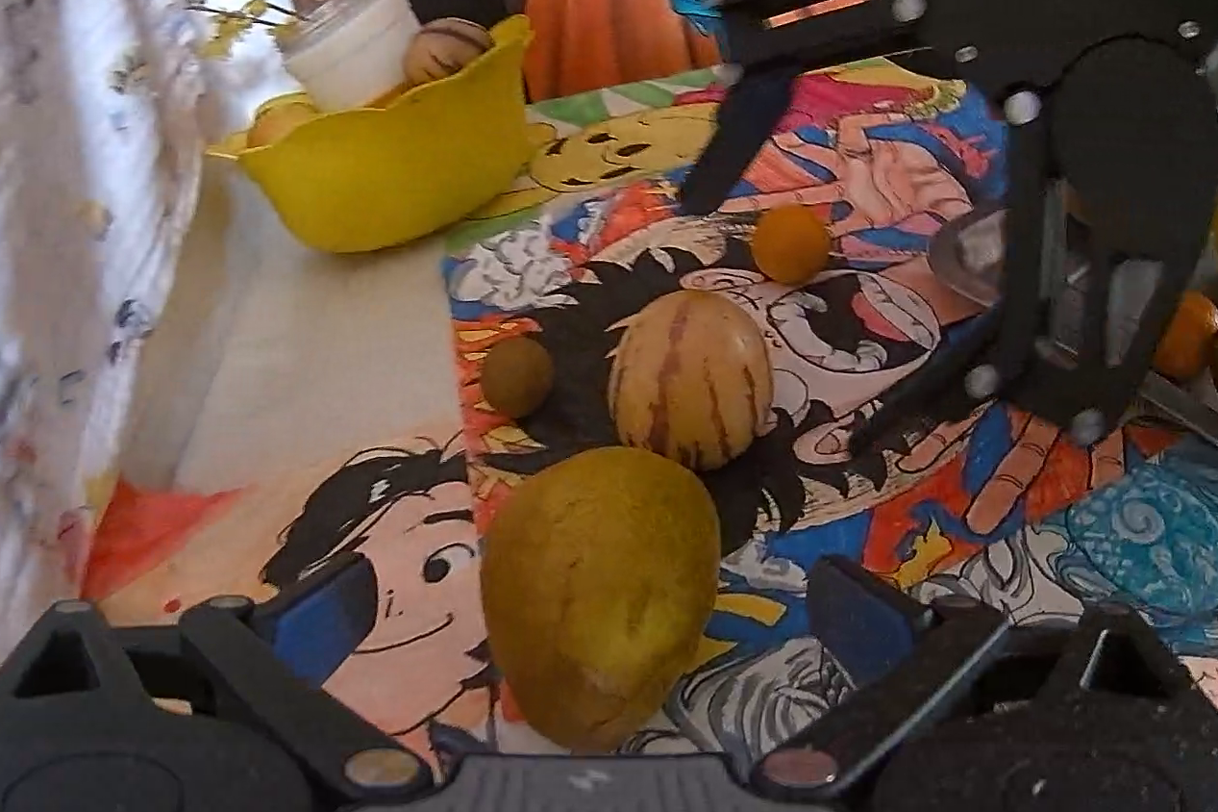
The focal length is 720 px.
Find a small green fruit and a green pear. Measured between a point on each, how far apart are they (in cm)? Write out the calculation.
Small green fruit: pixel (519, 375), depth ≈ 25.3 cm
Green pear: pixel (601, 592), depth ≈ 13.5 cm
Difference in the image plane ≈ 5.2 cm
Depth difference = 25.3 - 13.5 = 11.8 cm
Straight-line distance = √(difference in the image plane² + depth difference²) = √(5.2² + 11.8²) = 12.9 cm
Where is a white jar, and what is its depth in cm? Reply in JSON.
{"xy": [356, 48], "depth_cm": 34.5}
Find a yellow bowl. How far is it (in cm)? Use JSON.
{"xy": [394, 173], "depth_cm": 36.6}
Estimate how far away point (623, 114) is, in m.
0.518
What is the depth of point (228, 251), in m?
0.409
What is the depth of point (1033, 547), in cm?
15.9
